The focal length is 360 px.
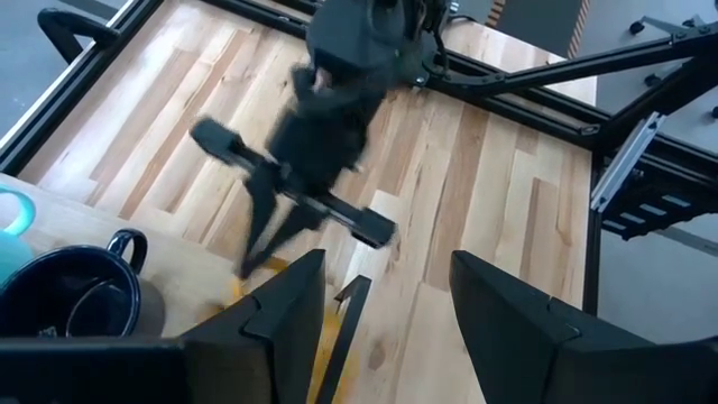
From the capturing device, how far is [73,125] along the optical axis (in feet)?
1.496

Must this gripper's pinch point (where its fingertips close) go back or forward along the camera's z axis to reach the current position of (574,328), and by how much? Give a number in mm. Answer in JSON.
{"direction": "back", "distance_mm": 48}

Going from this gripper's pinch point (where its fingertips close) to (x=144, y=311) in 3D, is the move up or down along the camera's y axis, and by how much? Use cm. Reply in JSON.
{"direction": "down", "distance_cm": 7.0}

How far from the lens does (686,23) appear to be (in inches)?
76.59

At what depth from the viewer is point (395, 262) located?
0.462 meters

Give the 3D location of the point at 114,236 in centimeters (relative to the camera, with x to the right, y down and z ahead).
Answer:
(-21.3, 2.7, 31.1)

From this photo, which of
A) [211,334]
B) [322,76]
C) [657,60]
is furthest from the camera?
[657,60]

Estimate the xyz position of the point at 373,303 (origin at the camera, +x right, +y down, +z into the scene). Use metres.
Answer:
(0.014, 0.119, 0.439)

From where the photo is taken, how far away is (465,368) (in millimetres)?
430

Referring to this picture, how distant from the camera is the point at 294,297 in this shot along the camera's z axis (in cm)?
7.5

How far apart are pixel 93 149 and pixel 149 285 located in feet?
0.721

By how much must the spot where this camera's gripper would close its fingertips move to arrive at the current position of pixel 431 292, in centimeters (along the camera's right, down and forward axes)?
(7.7, 9.1, 34.7)

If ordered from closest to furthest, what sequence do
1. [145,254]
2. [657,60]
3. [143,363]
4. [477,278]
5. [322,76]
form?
1. [143,363]
2. [477,278]
3. [322,76]
4. [145,254]
5. [657,60]

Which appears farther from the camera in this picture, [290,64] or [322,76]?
[290,64]

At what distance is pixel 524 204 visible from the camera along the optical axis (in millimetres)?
527

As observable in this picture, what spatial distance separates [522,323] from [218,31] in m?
0.613

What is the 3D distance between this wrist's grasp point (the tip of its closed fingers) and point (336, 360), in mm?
163

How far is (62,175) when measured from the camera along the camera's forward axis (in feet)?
1.413

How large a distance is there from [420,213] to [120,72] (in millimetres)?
455

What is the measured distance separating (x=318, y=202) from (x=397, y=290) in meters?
0.210

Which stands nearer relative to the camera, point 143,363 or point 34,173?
point 143,363

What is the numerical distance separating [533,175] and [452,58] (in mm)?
227

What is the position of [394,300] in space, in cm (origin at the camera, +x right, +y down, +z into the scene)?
(4.0, 11.6, 44.5)

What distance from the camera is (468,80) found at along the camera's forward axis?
562 mm

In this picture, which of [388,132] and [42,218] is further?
[388,132]

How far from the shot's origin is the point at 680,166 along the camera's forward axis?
59.3 cm
